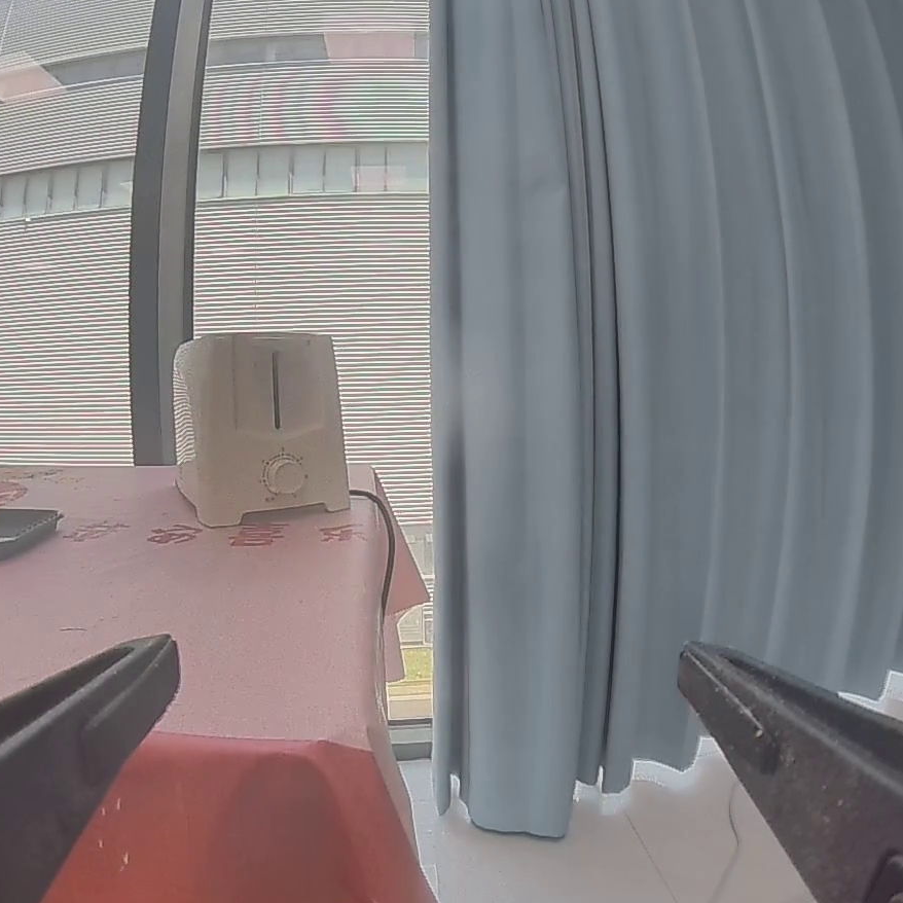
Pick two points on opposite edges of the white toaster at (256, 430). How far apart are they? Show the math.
Real size: about 15.3 cm
Opposite edges: (247, 332), (265, 511)
Size in pixels = sqrt((265 - 247)^2 + (511 - 332)^2) = 180 px
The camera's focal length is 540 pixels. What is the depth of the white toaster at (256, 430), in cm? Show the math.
Depth = focal length * real size / size in pixels = 540 * 15.3 / 180 = 45.9 cm
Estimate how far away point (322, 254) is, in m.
1.059
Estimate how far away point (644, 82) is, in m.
0.900
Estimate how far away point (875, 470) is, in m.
0.980
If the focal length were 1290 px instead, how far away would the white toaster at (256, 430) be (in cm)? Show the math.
Depth = focal length * real size / size in pixels = 1290 * 15.3 / 180 = 109.7 cm
